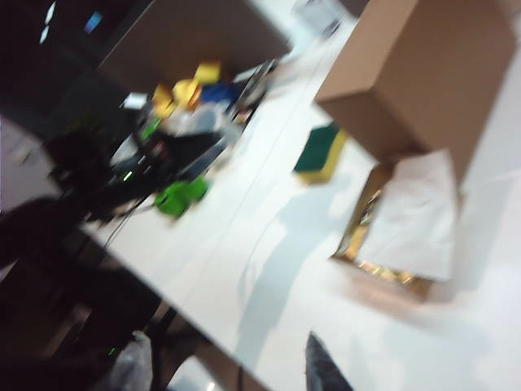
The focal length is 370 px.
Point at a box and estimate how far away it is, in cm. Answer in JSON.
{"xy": [411, 85], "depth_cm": 36.8}
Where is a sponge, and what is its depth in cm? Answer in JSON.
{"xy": [317, 162], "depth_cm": 60.7}
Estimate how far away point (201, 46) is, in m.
1.126
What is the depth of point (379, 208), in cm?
40.7
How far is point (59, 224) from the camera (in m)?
0.445
